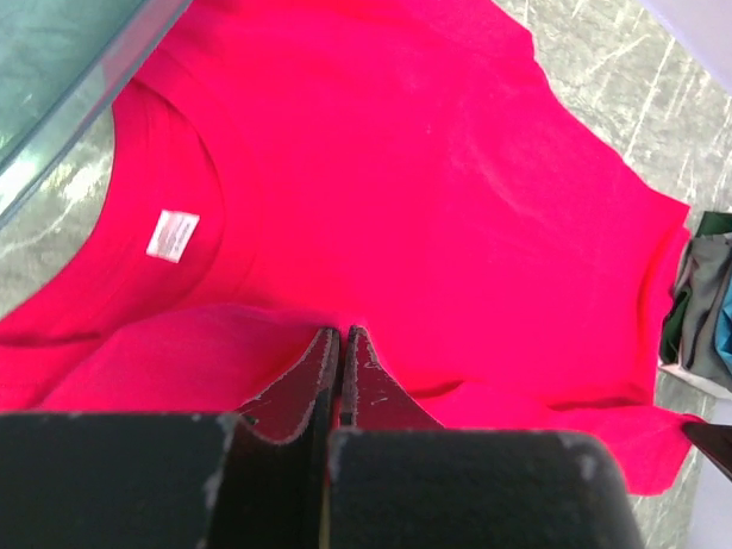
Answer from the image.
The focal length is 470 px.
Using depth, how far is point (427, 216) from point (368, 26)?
They're about 13.5 cm apart.
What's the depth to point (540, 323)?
44.1 cm or so.
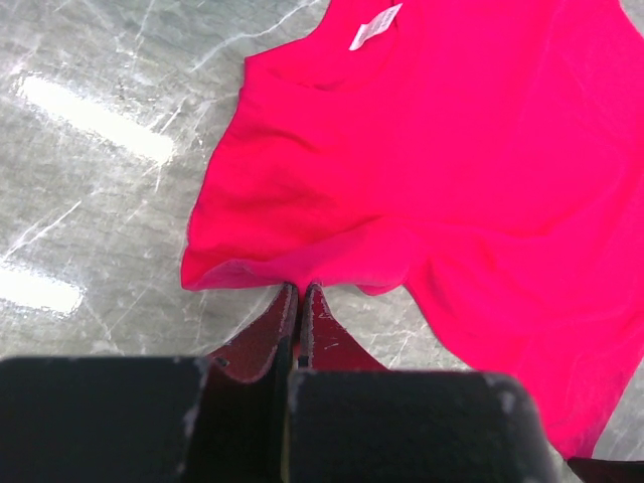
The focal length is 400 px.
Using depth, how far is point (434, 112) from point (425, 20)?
They're about 7.2 cm apart.
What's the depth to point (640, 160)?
46.9 cm or so.
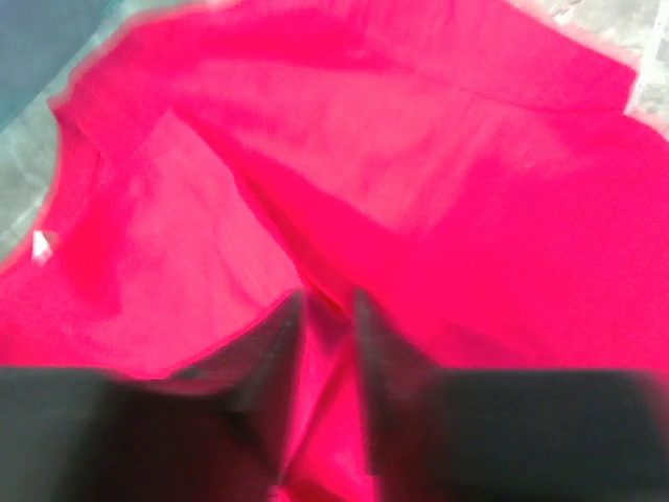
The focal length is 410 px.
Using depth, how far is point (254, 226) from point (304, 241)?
They're about 2.9 cm apart.
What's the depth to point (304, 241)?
22.1 cm or so.
